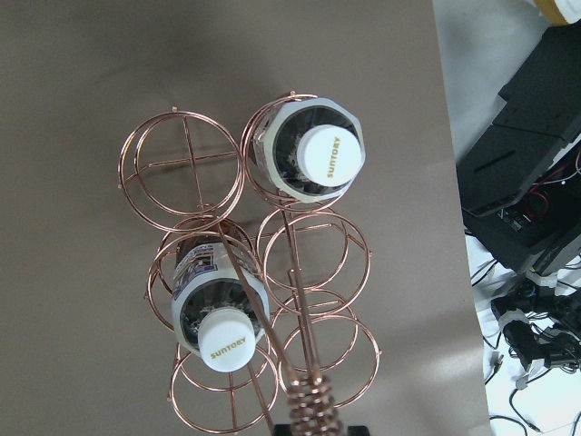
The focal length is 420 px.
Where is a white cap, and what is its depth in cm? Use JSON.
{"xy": [329, 156], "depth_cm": 23.6}
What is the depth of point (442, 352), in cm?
54.3
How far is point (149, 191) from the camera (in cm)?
42.3
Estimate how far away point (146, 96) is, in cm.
39.5
